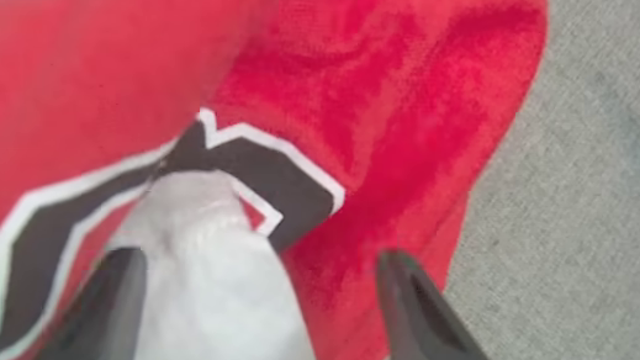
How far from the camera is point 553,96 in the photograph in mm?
207

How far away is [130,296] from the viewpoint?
87 mm

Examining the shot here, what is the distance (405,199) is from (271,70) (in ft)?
0.146

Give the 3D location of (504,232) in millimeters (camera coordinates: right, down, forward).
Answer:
(58, 17, 193)

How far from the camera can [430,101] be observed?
14.7 centimetres

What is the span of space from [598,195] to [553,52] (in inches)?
1.99

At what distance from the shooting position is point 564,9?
0.213 m

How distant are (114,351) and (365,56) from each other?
3.23 inches

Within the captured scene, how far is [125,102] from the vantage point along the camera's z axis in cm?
9.2

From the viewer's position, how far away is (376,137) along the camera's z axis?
13.9 cm

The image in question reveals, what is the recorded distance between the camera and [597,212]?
0.685 ft

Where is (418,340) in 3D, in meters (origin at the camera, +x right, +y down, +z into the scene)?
(0.013, 0.022, 0.081)

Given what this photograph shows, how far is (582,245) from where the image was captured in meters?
0.205

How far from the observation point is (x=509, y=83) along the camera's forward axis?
15.3 centimetres

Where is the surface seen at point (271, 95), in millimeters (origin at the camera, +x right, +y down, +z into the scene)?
(-10, -18, 128)
